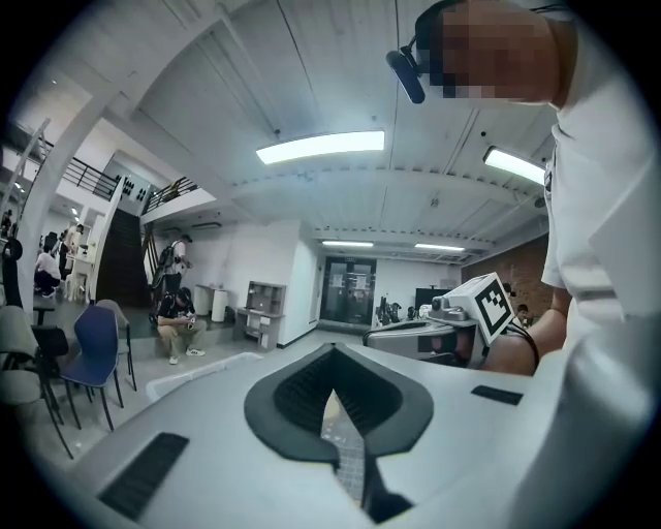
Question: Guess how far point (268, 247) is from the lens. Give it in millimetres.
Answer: 3443 mm

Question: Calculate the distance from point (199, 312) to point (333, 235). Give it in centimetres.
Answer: 388.4 cm

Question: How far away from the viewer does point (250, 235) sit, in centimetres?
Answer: 361.1 cm

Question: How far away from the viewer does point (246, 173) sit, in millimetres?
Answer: 2091 mm

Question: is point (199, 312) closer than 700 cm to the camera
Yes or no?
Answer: yes

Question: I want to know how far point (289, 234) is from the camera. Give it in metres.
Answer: 3.411 m

